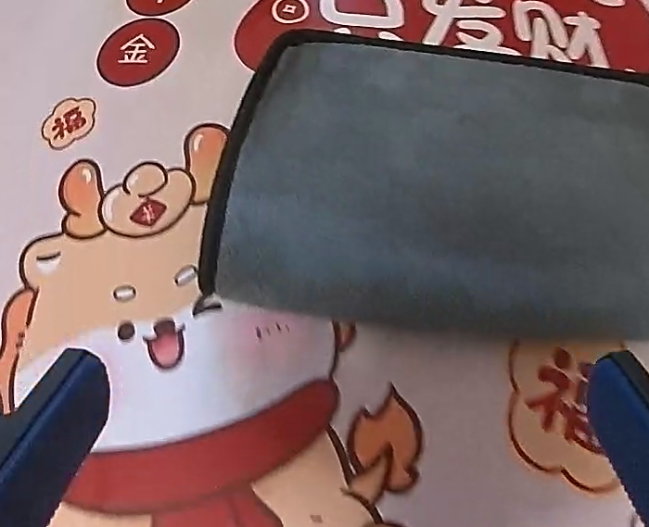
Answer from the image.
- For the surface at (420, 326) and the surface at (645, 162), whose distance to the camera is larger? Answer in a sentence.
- Measured from the camera, the farther of the surface at (420, 326) and the surface at (645, 162) is the surface at (645, 162).
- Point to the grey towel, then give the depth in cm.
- (476, 188), 29.1 cm
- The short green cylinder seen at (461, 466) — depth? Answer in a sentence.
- There isn't a short green cylinder in this view.
